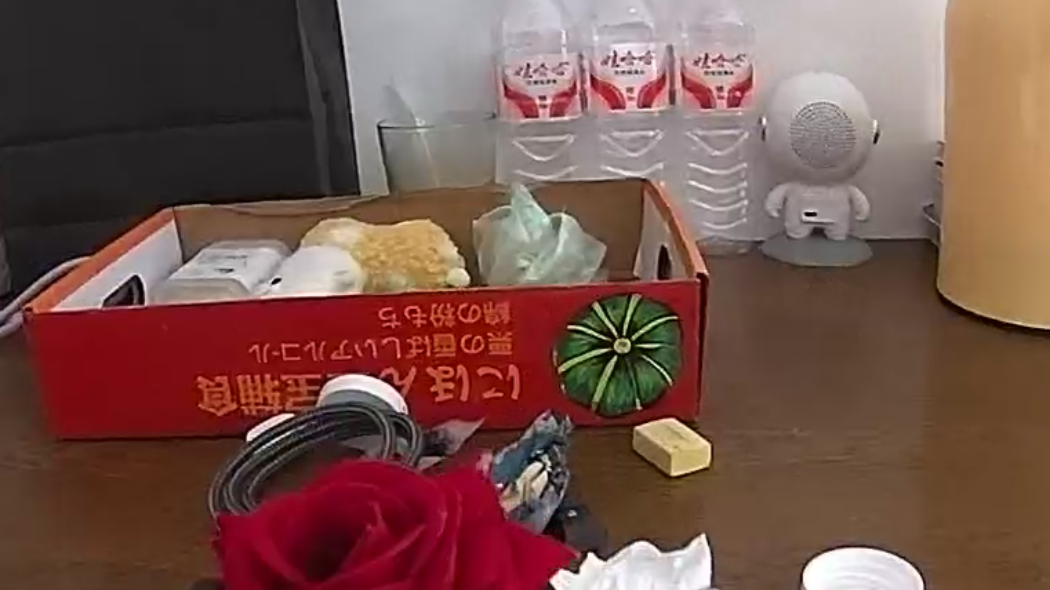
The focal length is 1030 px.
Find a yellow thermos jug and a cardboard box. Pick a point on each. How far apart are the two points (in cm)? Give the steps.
Yellow thermos jug: pixel (1049, 37), depth ≈ 45.7 cm
Cardboard box: pixel (122, 367), depth ≈ 48.9 cm
Difference in the image plane ≈ 52.6 cm
Depth difference = 48.9 - 45.7 = 3.2 cm
Total distance = √(difference in the image plane² + depth difference²) = √(52.6² + 3.2²) = 52.7 cm
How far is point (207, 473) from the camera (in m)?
0.465
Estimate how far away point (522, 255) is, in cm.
60.8
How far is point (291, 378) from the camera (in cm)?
47.6
